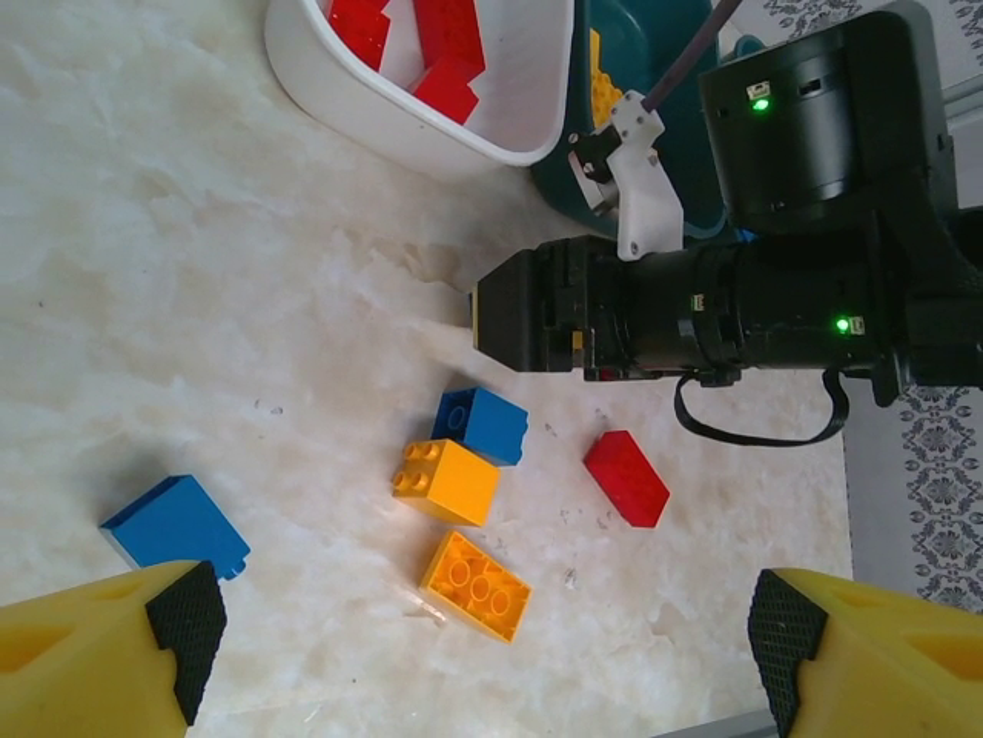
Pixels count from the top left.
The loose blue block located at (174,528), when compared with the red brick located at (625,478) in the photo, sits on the left.
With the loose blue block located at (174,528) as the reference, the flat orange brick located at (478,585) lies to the right in the picture.
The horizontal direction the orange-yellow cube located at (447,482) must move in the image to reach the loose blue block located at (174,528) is left.
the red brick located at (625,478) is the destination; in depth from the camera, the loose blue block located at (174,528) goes farther
